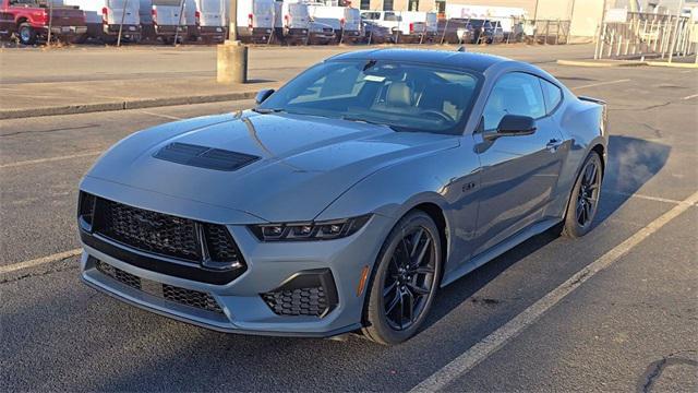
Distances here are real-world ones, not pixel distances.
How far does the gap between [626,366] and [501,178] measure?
1329 millimetres

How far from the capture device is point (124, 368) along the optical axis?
3.28 meters

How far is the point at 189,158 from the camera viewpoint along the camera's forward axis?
354 centimetres

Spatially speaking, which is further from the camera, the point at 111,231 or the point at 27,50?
the point at 27,50

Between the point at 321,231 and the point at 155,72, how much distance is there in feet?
55.8

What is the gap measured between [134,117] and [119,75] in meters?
6.87

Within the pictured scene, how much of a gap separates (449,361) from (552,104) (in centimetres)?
274

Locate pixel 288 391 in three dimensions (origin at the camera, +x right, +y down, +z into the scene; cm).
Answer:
(-28, 89, 315)

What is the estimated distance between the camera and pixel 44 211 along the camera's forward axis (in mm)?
5719

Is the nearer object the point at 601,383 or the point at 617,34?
the point at 601,383

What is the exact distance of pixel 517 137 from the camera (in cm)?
461

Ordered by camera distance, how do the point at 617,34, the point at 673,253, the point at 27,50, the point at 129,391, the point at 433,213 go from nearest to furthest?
1. the point at 129,391
2. the point at 433,213
3. the point at 673,253
4. the point at 27,50
5. the point at 617,34

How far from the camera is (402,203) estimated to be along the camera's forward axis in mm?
3414

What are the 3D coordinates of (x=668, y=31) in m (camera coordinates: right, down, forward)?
(17.96, -9.30, 38.84)

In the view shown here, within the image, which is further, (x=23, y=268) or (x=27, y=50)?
(x=27, y=50)

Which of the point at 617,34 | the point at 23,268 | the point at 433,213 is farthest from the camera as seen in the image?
the point at 617,34

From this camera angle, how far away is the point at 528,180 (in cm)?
471

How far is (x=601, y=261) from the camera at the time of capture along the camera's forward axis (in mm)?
5293

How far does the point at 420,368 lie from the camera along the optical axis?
344cm

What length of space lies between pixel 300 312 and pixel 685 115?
1441cm

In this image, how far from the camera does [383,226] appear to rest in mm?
3303

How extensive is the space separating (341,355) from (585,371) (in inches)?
49.2

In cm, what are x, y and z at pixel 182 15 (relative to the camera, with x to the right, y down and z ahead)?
(-758, -823, 3145)
